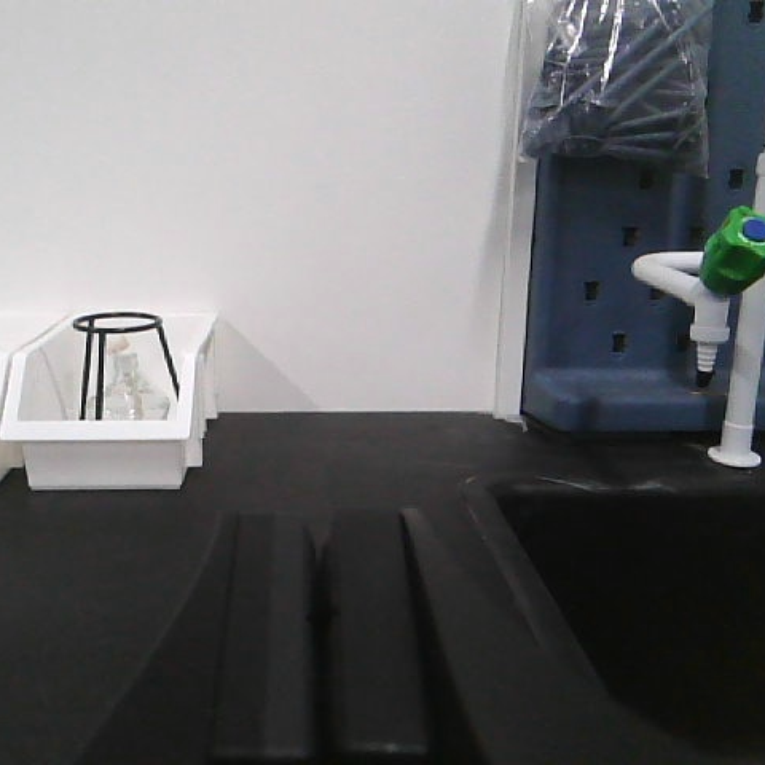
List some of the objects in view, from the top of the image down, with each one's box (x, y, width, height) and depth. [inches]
black ring stand: [72, 311, 108, 110], 30.4 in
white plastic bin: [0, 314, 217, 175], 26.0 in
clear plastic bottle: [104, 352, 67, 69], 29.4 in

